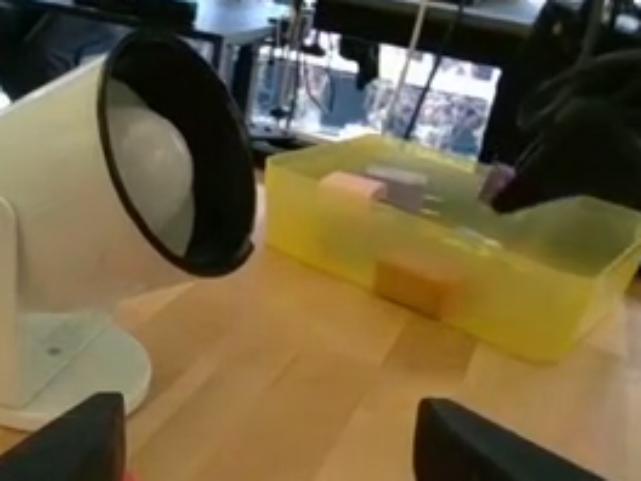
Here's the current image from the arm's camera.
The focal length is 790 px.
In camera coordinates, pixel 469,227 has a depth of 71 cm.
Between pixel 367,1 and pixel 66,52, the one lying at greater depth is pixel 66,52.
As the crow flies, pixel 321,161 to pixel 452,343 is 21 cm.
